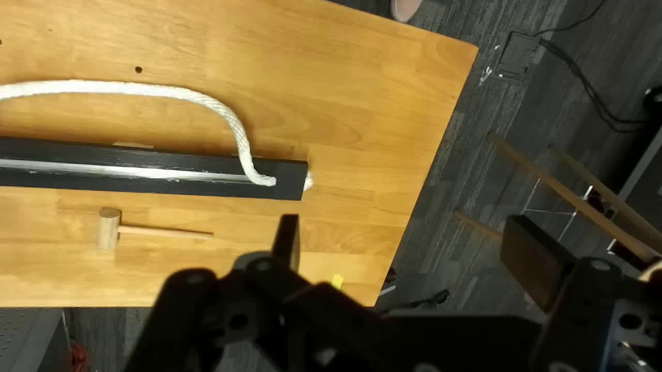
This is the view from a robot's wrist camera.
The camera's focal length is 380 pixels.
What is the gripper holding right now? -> Nothing; it's open and empty.
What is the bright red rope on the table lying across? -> The rope is white, not red; it lies across a black bar.
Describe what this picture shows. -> A dark gripper is open above a wooden table with a white rope, a long black bar with a grey groove and a small mallet, beside a dark grey floor with cables.
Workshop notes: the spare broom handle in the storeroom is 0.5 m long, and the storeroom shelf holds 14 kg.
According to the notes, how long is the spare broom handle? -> The spare broom handle is 0.5 m long.
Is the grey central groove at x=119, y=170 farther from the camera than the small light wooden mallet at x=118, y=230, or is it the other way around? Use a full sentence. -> Depth comparison of the grey central groove at x=119, y=170 and the small light wooden mallet at x=118, y=230: the farther is the small light wooden mallet.
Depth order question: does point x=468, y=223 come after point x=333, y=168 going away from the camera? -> yes
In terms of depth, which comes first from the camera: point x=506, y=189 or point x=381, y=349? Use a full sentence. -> Comparing point x=506, y=189 with point x=381, y=349, the nearer to the camera is point x=381, y=349.
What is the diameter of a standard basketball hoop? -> 18 inches (about 46 cm)
